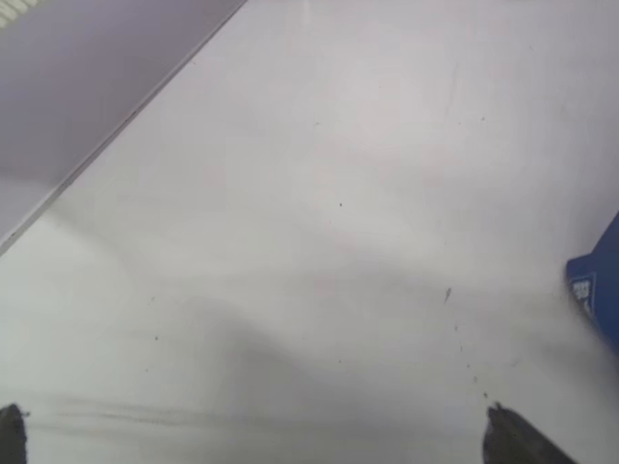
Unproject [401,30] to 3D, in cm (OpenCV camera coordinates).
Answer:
(6.2, -13.0, 31.2)

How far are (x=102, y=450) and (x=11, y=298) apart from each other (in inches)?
3.41

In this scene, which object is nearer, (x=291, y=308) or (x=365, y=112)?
(x=291, y=308)

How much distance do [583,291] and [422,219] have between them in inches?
2.66

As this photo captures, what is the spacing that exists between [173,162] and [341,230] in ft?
0.340

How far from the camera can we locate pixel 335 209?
23.4 cm

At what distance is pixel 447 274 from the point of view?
0.213 meters

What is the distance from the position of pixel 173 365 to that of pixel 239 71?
0.184 meters

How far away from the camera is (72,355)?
0.197 metres

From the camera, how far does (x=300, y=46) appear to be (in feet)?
1.015

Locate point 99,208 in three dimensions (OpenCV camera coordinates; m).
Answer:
(-0.115, -0.012, 0.240)

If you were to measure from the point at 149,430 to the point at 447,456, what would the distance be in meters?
0.109

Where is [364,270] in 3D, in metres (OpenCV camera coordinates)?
(0.023, 0.015, 0.215)

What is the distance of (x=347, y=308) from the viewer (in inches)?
8.12

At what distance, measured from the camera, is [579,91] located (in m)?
0.271

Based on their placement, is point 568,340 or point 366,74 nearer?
point 568,340

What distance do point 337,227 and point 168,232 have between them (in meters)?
0.085

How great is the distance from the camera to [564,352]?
19.5cm

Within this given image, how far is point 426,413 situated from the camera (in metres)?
0.184

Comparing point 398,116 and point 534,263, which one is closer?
point 534,263

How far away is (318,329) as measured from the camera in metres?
0.201
